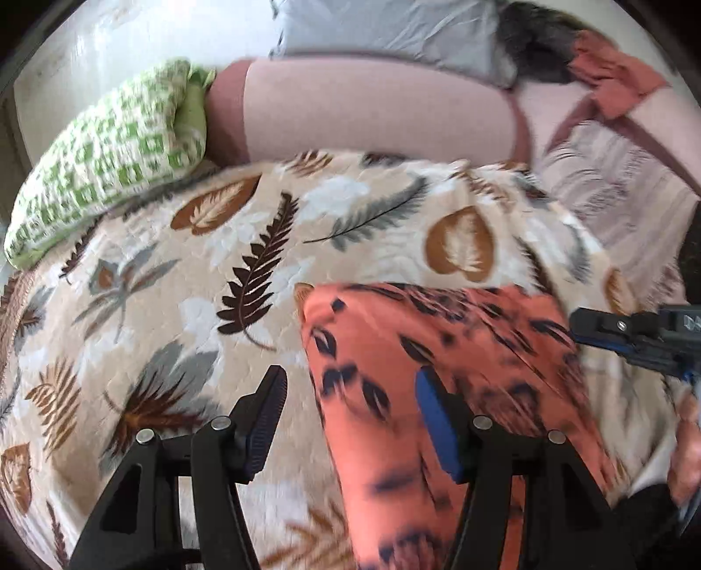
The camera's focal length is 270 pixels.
The leaf-patterned blanket at (228, 245) has a depth from the camera of 31 cm.
Weighing the point at (503, 262) against the pink bolster at (373, 114) for camera distance, the nearer is the point at (503, 262).
The point at (263, 404) is at a depth of 9 cm.
The depth of the point at (551, 169) is 49 cm.
From the viewpoint of this photo, the point at (517, 333) is 21 cm away.
